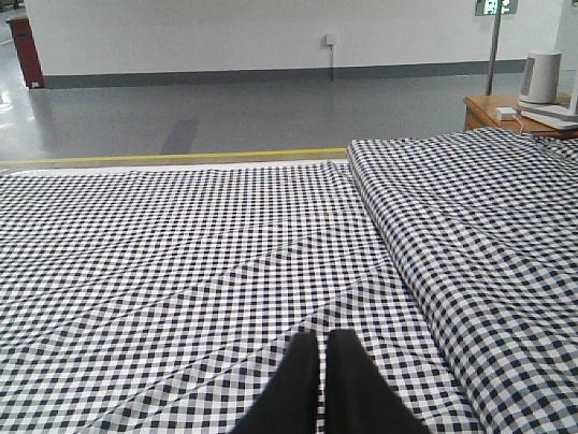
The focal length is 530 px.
Operator: Report the depth value at the white cylinder at pixel column 542, row 74.
Robot: Around 190 centimeters
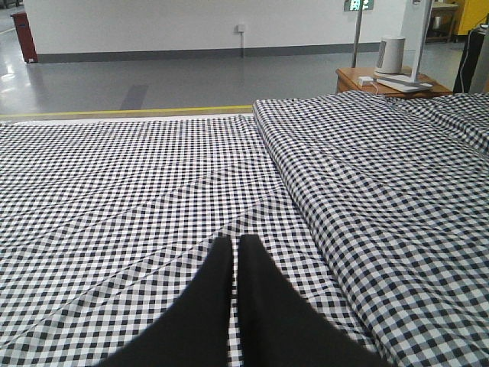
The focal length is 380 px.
Operator: Report the depth value at the white cylinder at pixel column 391, row 53.
Robot: Around 190 centimeters
